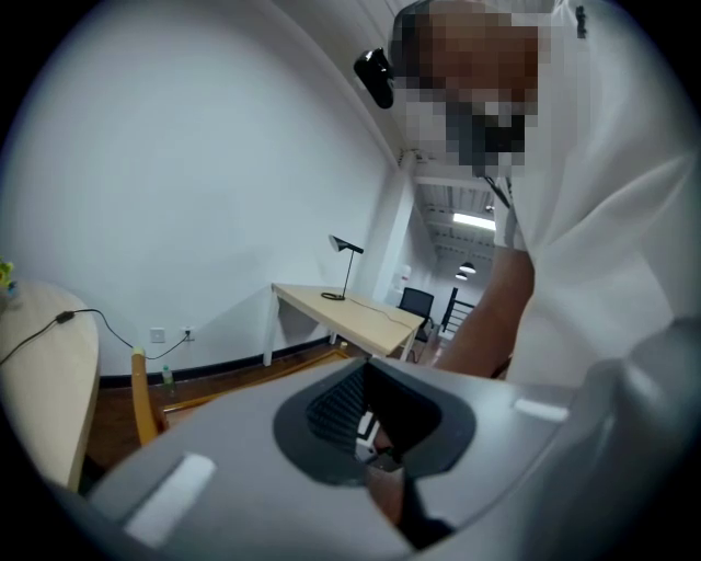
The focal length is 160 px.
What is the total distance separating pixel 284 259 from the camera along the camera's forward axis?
121.0cm

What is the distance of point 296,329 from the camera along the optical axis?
4.871ft

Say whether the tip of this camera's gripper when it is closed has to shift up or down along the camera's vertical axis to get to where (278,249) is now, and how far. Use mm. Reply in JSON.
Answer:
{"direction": "up", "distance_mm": 264}

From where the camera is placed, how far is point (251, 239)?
0.962 metres

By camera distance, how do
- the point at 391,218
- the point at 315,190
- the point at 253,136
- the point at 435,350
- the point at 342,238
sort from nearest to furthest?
the point at 253,136, the point at 315,190, the point at 342,238, the point at 391,218, the point at 435,350

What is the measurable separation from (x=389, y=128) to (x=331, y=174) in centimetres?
108.0

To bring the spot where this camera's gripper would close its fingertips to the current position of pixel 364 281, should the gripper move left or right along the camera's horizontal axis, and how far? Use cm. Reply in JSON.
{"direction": "right", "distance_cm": 14.9}

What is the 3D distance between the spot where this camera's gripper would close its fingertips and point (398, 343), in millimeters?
719

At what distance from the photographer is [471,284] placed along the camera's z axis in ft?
15.050

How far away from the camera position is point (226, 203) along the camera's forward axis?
2.529 feet

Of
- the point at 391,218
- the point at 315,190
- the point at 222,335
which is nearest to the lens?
the point at 222,335

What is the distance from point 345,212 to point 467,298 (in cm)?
498.0

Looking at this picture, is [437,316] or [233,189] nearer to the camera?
[233,189]

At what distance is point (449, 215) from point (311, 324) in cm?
407.5

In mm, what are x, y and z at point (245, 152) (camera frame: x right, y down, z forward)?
(-638, -750, 744)

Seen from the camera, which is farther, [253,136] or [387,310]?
[387,310]

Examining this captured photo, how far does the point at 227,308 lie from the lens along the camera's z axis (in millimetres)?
934

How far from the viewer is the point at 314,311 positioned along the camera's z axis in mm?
907

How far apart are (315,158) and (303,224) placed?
54.8 centimetres

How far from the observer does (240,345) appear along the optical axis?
106.1cm

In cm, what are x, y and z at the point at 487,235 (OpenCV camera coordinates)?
(362.7, -114.8, 361.8)

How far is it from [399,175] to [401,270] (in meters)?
1.536

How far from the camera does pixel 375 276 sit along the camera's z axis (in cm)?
213.3

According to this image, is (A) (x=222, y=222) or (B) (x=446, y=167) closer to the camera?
(A) (x=222, y=222)

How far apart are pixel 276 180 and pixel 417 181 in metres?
2.145

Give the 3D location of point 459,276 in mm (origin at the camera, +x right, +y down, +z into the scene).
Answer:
(3448, -37, 4779)

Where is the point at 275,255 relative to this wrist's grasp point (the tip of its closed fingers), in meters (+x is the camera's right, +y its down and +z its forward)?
(-0.572, -0.215, 1.029)
